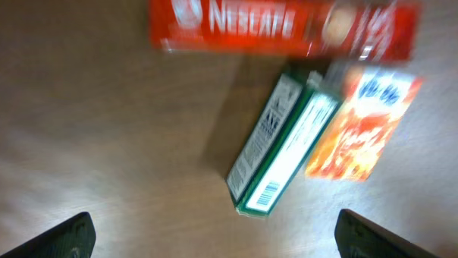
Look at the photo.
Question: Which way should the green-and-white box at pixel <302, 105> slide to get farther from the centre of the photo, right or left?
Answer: right

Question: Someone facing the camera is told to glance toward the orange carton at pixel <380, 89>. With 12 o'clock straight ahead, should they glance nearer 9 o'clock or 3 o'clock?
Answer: 9 o'clock

